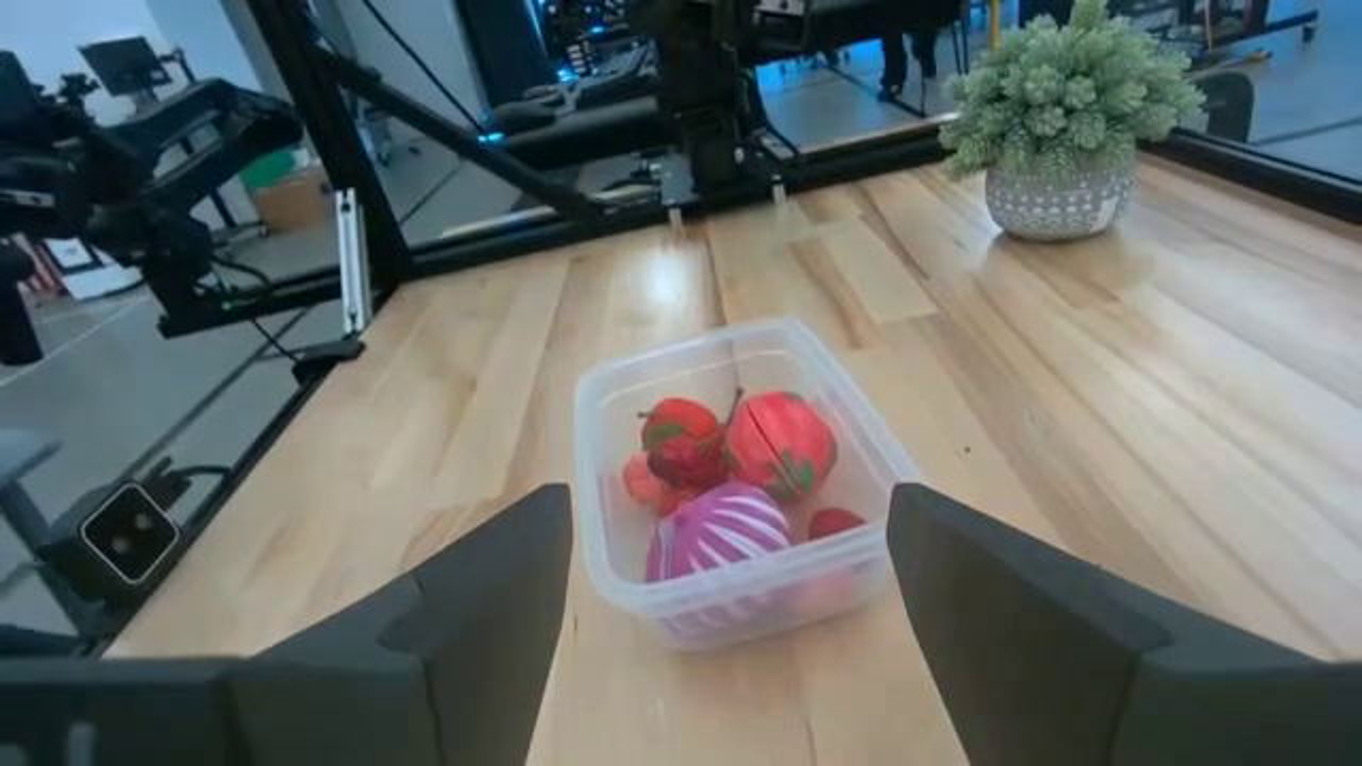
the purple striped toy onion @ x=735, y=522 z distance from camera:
24.4 cm
